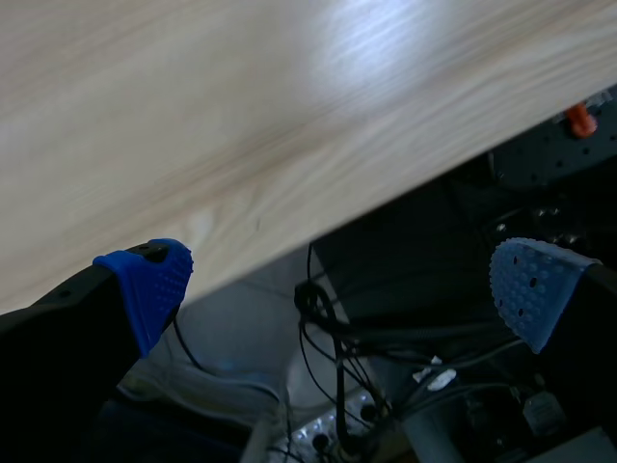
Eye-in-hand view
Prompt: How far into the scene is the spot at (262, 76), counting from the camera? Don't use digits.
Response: eighteen centimetres

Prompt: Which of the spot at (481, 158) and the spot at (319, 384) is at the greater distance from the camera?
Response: the spot at (319, 384)

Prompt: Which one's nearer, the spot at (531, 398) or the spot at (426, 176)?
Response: the spot at (426, 176)

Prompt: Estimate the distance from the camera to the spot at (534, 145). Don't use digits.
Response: thirty-eight centimetres

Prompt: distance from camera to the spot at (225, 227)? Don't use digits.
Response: eighteen centimetres

